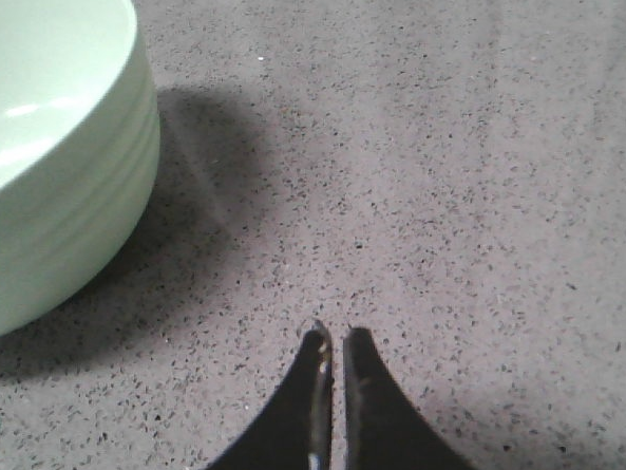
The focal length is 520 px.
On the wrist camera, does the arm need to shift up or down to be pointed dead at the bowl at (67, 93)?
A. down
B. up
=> B
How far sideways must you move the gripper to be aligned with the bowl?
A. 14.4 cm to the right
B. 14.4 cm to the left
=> B
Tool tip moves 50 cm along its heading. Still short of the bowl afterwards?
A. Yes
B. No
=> B
